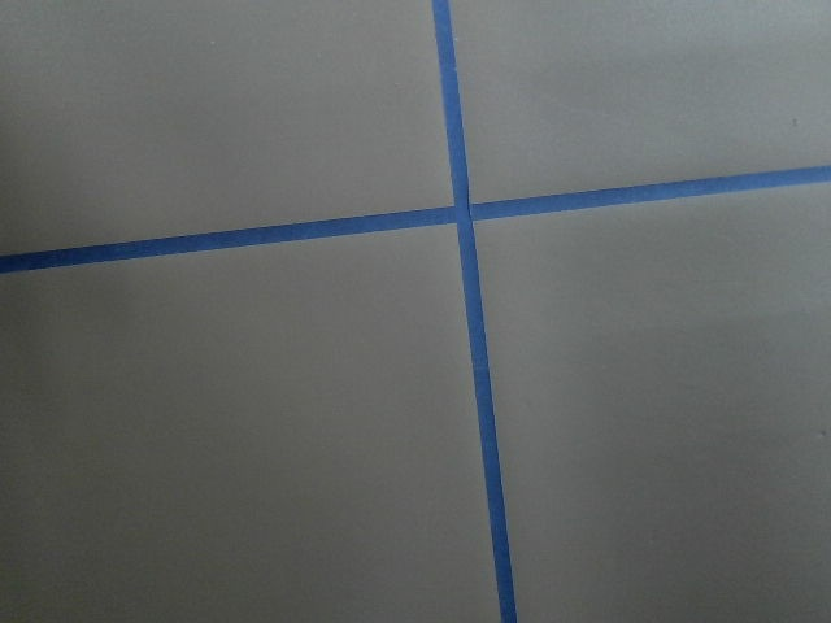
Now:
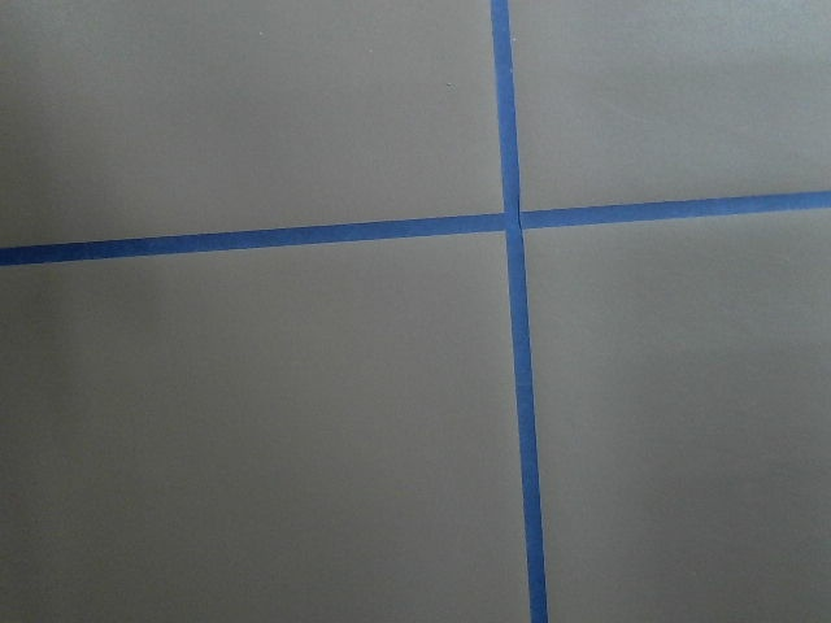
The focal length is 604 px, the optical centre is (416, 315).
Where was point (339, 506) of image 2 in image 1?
[309, 493]
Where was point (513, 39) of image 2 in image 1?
[456, 39]
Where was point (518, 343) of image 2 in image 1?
[473, 330]
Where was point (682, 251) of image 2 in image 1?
[626, 235]
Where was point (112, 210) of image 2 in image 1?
[78, 219]
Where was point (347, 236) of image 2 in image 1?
[305, 235]
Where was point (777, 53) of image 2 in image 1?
[709, 42]
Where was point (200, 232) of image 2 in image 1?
[163, 237]
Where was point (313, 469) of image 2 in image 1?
[282, 458]
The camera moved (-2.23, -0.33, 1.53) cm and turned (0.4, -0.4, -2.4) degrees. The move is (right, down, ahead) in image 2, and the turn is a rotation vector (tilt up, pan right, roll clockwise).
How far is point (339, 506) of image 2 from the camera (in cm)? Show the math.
Same point in image 1: (309, 493)
Lens distortion: small
Without the rotation = (309, 493) rotated by (-0.4, 0.4, 2.4) degrees = (306, 493)
Shift in x = 306 - 339 = -33 px
Pixels from centre = 306 - 416 = -110 px
Depth = (focal length * move right - pixels from centre * move ahead) / shift = (604 * (-2.23) - (-110) * 1.53) / (-33) = (-1346.92 - (-168.3)) / (-33) = -1178.62 / (-33) = 35.7 cm
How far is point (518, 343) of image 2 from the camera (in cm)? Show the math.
Same point in image 1: (473, 330)
Lens distortion: small
Without the rotation = (473, 330) rotated by (-0.4, 0.4, 2.4) degrees = (477, 337)
Shift in x = 477 - 518 = -41 px
Pixels from centre = 477 - 416 = 61 px
Depth = (focal length * move right - pixels from centre * move ahead) / shift = (604 * (-2.23) - 61 * 1.53) / (-41) = (-1346.92 - 93.33) / (-41) = -1440.25 / (-41) = 35.1 cm
